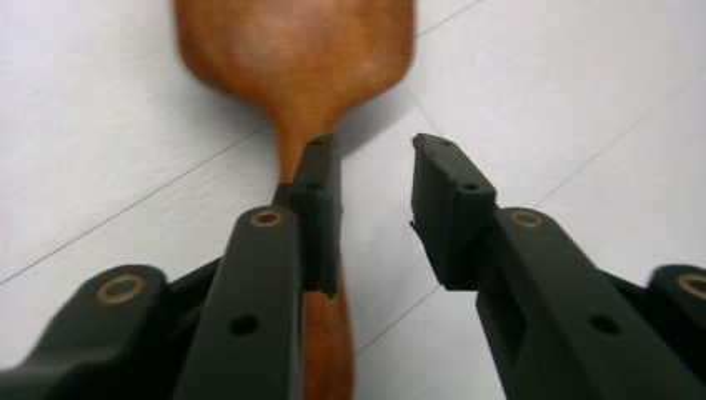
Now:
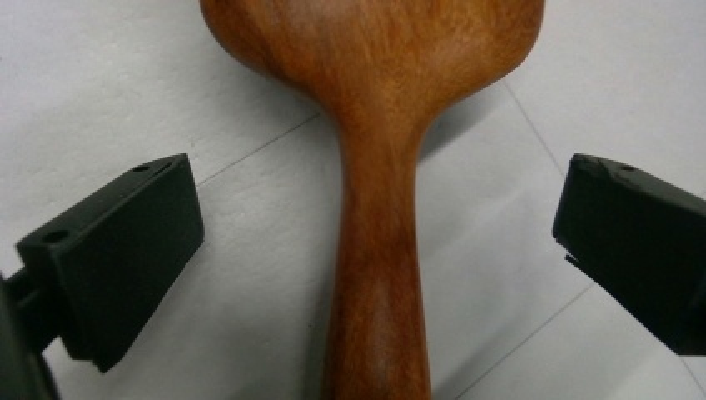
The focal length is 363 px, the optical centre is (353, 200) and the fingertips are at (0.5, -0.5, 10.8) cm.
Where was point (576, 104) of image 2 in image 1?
[468, 109]
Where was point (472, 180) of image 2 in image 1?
[387, 168]
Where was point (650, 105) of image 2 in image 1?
[527, 109]
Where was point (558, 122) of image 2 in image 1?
[454, 123]
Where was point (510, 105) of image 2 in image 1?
[417, 112]
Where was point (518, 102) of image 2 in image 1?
[423, 109]
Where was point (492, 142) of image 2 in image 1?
[402, 140]
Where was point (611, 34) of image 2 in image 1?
[495, 57]
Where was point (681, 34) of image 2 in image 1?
[548, 57]
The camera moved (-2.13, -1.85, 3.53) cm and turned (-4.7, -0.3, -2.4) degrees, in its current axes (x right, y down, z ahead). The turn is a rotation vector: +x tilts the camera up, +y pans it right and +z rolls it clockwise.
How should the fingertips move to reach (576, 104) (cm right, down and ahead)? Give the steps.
Same point in image 1: (468, 109)
Lens distortion: small
With the camera's turn undone = (468, 109) rotated by (4.7, 0.3, 2.4) degrees = (477, 82)
Disparity in x = 477 - 576 = -99 px
Pixels from centre = 477 - 353 = 124 px
Depth = (focal length · move right - pixels from centre · move ahead) / disparity = (363 · (-2.13) - 124 · 3.53) / (-99) = (-773.19 - 437.72) / (-99) = -1210.91 / (-99) = 12.2 cm
Right of the camera = (x - centre x) · depth / focal length = (576 - 353) · 12.2 / 363 = 7.5 cm
Down from the camera = (y - centre y) · depth / focal length = (104 - 200) · 12.2 / 363 = -3.2 cm
Offset = (right, down, depth) - fingertips = (7.5, -3.2, 12.2) - (0.5, -0.5, 10.8) = (7.0, -2.7, 1.4) cm
If I closed now, would that point be between the fingertips? no
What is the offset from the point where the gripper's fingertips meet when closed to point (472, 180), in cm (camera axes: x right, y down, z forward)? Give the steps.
Same point in image 1: (387, 168)
Lens distortion: small
With the camera's turn undone = (387, 168) rotated by (4.7, 0.3, 2.4) degrees = (391, 139)
Disparity in x = 391 - 472 = -81 px
Pixels from centre = 391 - 353 = 38 px
Depth = (focal length · move right - pixels from centre · move ahead) / disparity = (363 · (-2.13) - 38 · 3.53) / (-81) = (-773.19 - 134.14) / (-81) = -907.33 / (-81) = 11.2 cm
Right of the camera = (x - centre x) · depth / focal length = (472 - 353) · 11.2 / 363 = 3.7 cm
Down from the camera = (y - centre y) · depth / focal length = (180 - 200) · 11.2 / 363 = -0.6 cm
Offset = (right, down, depth) - fingertips = (3.7, -0.6, 11.2) - (0.5, -0.5, 10.8) = (3.2, -0.1, 0.4) cm
If I closed now, would that point be between the fingertips? maybe
